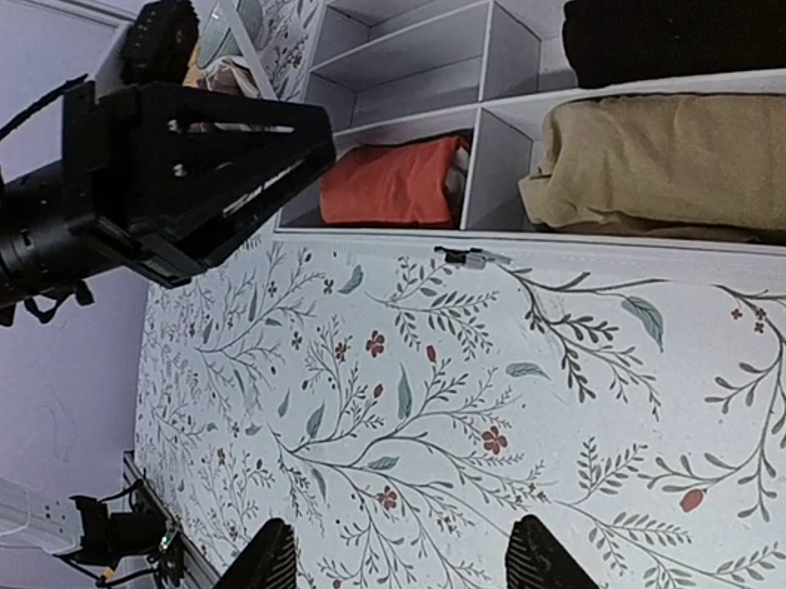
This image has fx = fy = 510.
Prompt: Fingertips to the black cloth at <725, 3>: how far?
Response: 17.9cm

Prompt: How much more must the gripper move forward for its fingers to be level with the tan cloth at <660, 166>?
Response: 8.4cm

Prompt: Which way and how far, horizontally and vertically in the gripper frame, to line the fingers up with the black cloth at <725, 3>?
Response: right: 10.6cm and up: 11.7cm

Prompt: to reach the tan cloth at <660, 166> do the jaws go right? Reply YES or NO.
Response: YES

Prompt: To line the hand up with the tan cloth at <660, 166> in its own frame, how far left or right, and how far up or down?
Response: right: 8.5cm and up: 5.9cm

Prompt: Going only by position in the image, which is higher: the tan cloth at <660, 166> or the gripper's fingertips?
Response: the tan cloth at <660, 166>

